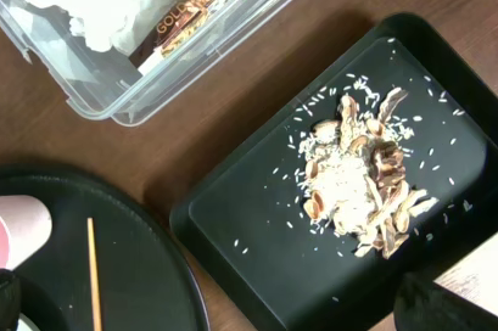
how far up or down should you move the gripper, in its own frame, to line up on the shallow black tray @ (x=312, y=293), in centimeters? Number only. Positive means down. 20.7
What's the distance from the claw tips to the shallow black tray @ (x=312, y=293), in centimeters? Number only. 30.9
